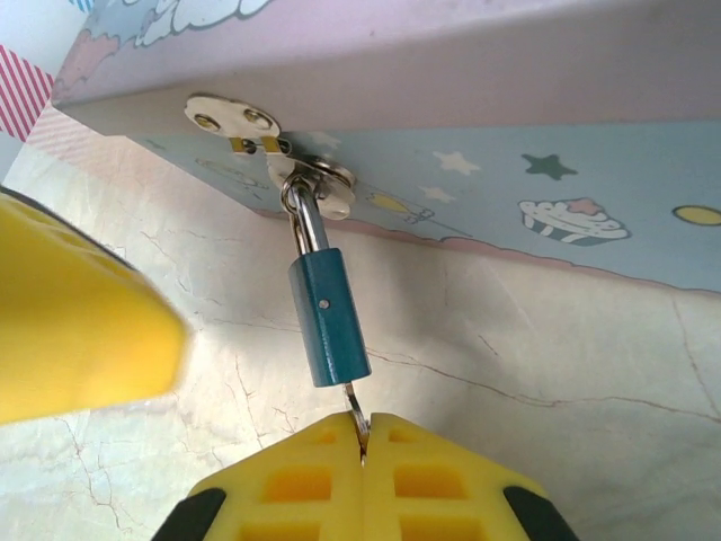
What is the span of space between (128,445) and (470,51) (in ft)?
0.623

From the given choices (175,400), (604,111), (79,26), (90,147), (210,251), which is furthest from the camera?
(79,26)

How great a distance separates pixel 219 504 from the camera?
0.199 feet

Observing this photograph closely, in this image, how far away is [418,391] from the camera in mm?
110

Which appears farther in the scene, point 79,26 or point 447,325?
point 79,26

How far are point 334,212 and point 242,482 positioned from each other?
5.6cm

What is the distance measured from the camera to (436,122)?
0.056m

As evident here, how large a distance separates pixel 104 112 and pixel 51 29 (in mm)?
581

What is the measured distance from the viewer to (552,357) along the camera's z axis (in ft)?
0.310

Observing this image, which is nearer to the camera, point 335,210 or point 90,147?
point 335,210

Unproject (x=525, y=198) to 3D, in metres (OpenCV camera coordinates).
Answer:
(0.028, -0.012, 0.071)

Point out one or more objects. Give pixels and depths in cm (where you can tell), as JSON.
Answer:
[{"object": "hasp", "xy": [304, 180], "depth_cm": 8.7}, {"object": "key", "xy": [356, 404]}, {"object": "marbled bench", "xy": [541, 338], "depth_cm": 9.7}, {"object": "padlock", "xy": [329, 319], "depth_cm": 8.0}, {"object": "tin", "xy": [586, 124], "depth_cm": 4.7}]

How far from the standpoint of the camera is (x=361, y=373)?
0.079m

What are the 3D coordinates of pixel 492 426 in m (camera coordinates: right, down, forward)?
(0.030, 0.034, 0.097)

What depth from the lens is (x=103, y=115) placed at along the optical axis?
0.106 meters

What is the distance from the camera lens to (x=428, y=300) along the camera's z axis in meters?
0.117

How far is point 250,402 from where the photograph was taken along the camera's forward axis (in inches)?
5.63
